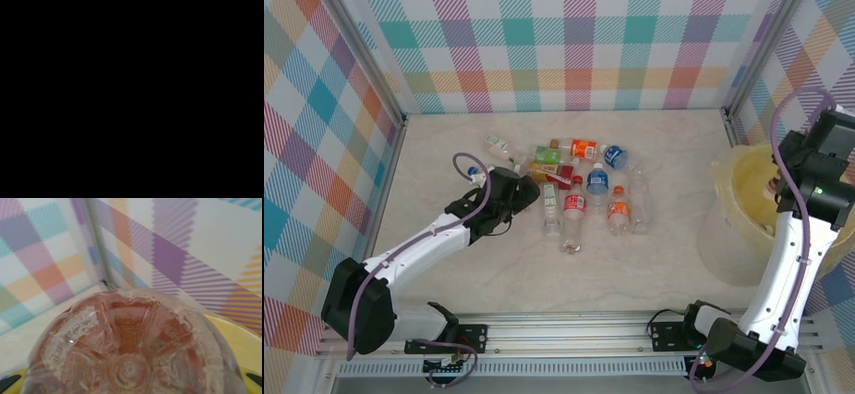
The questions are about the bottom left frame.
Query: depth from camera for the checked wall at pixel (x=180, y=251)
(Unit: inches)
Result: About 10.9 in.
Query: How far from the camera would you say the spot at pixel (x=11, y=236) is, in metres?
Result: About 0.443 m.
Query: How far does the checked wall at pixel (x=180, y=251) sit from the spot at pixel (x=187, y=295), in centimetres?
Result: About 9.3 cm.
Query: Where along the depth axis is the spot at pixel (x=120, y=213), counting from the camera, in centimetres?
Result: About 38.1 cm.
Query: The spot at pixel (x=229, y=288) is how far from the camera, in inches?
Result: About 8.9 in.
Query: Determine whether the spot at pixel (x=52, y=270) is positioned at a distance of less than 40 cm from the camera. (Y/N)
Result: N.
